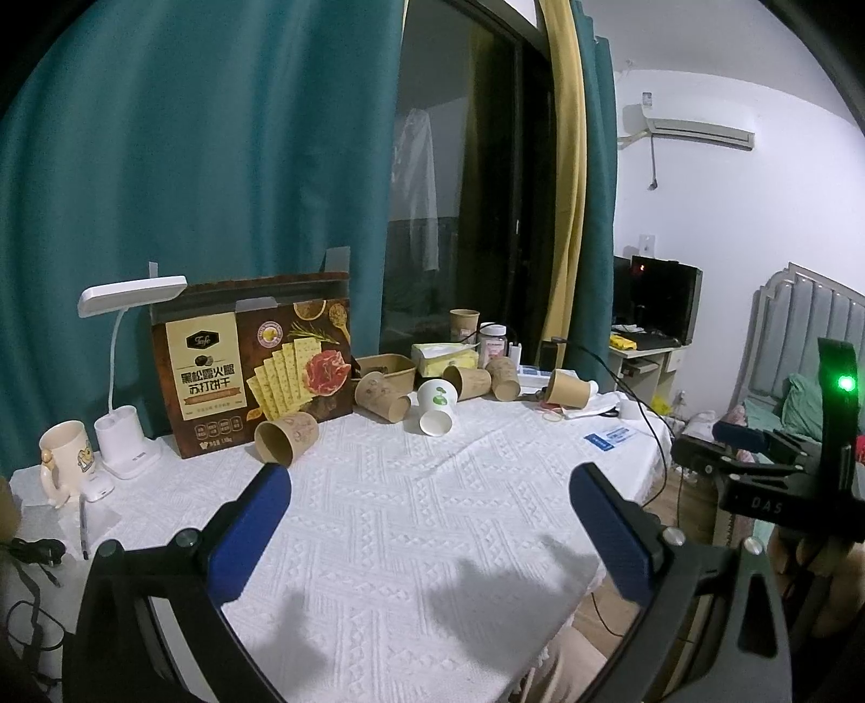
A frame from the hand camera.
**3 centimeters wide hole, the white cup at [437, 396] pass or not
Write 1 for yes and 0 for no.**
0

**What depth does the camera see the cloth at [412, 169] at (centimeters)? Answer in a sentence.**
The distance between the lens and the cloth at [412, 169] is 137.4 centimeters.

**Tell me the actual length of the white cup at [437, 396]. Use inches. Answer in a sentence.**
Measured end to end, the white cup at [437, 396] is approximately 4.0 inches.

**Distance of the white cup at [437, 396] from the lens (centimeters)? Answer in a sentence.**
The z-distance from the camera to the white cup at [437, 396] is 55.5 centimeters.

